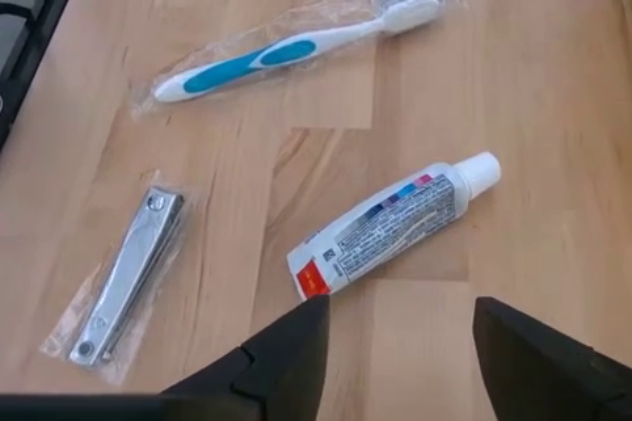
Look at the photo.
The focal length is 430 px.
Question: Which horizontal and vertical shift centers the end effector on the white toothpaste tube near x=421, y=203? Report lengths in cm.
Answer: In the wrist camera view, aligning the jaws with the white toothpaste tube near x=421, y=203 takes a move of 1.0 cm to the right and 0.8 cm up.

Question: Which horizontal and vertical shift centers the end effector on the toothbrush near x=199, y=78? Report lengths in cm.
Answer: In the wrist camera view, aligning the jaws with the toothbrush near x=199, y=78 takes a move of 10.1 cm to the left and 5.7 cm up.

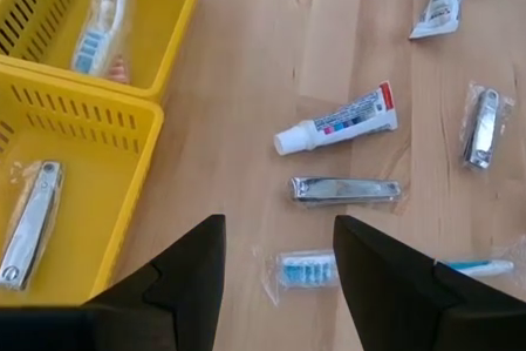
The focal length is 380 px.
Question: Which horizontal and vertical shift centers the end effector on the silver clipper near x=14, y=271? Report lengths in cm.
Answer: In the wrist camera view, aligning the jaws with the silver clipper near x=14, y=271 takes a move of 13.9 cm to the left and 6.9 cm down.

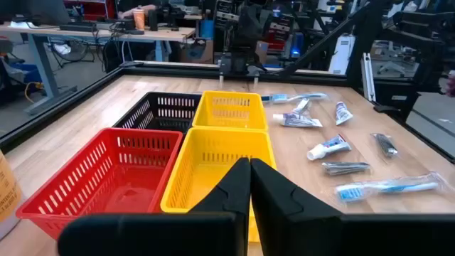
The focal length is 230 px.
Question: Which horizontal and vertical shift centers the end effector on the red basket near x=111, y=180? Report lengths in cm.
Answer: In the wrist camera view, aligning the jaws with the red basket near x=111, y=180 takes a move of 16.9 cm to the left and 11.3 cm down.

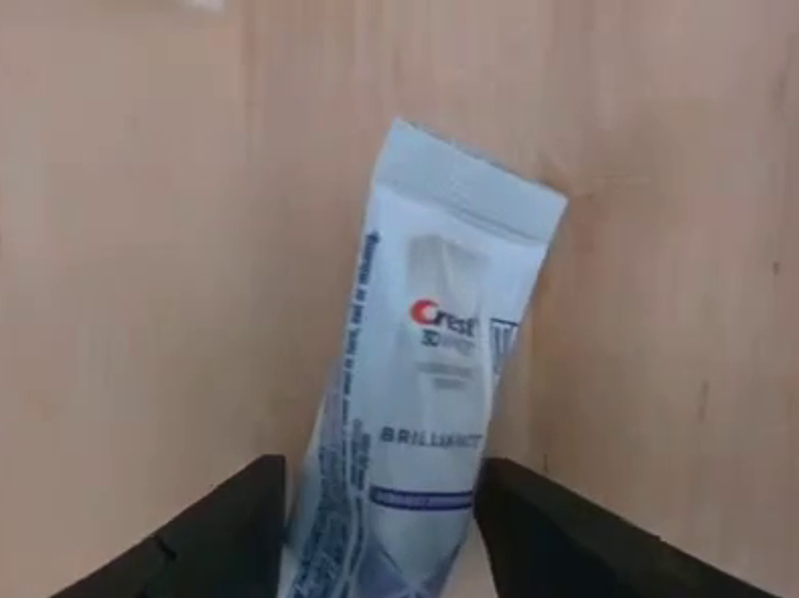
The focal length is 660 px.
Question: Which horizontal and vertical shift centers the end effector on the toothpaste tube near x=461, y=221? Report lengths in cm.
Answer: In the wrist camera view, aligning the jaws with the toothpaste tube near x=461, y=221 takes a move of 0.5 cm to the right and 4.4 cm up.

